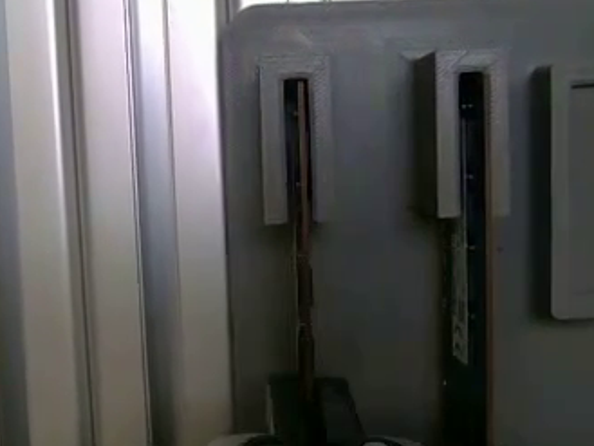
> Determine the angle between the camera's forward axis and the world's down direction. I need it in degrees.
6
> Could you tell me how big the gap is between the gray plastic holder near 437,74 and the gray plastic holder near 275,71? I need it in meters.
0.02
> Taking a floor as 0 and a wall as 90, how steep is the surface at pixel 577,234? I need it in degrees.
1
